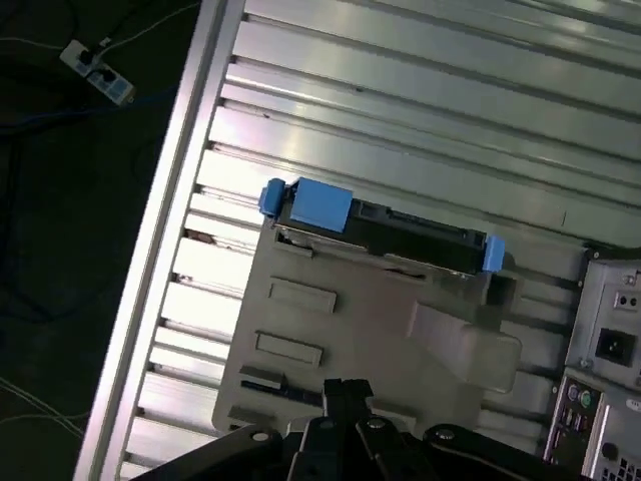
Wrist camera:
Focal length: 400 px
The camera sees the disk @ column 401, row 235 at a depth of 7.5 inches.
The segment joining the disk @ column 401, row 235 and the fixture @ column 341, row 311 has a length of 6.1 inches.
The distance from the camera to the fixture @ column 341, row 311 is 13.1 inches.
